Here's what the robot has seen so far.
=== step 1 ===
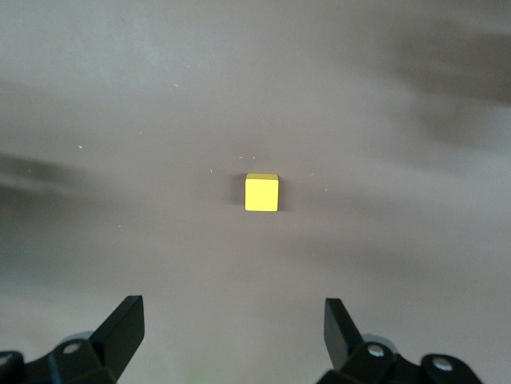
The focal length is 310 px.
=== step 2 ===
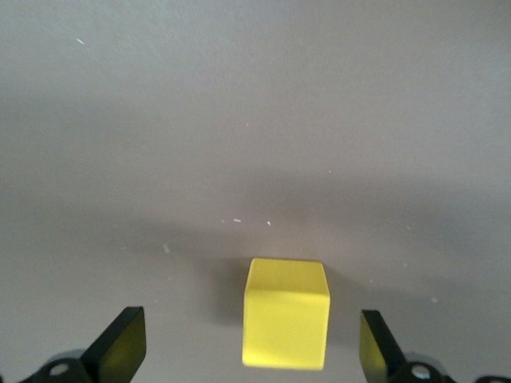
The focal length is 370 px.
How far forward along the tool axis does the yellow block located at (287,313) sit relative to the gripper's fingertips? ~4.2 cm
